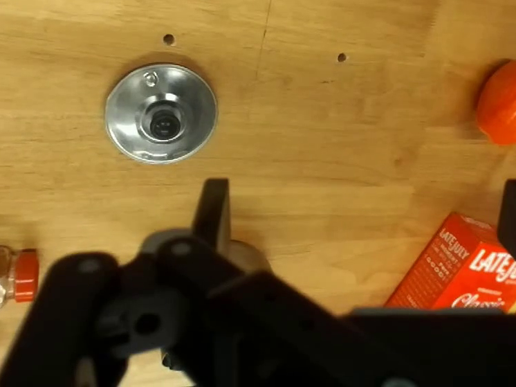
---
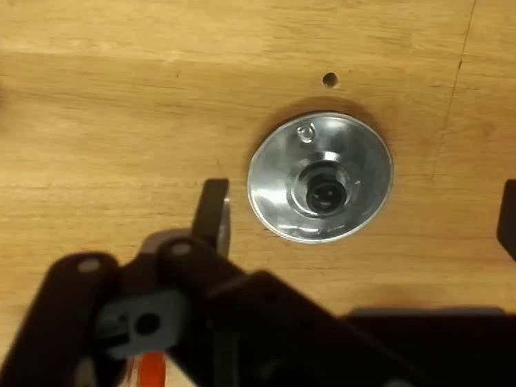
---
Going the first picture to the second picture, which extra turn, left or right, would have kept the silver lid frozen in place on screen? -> right
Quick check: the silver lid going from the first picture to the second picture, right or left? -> right
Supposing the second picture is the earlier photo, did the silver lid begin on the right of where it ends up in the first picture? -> yes
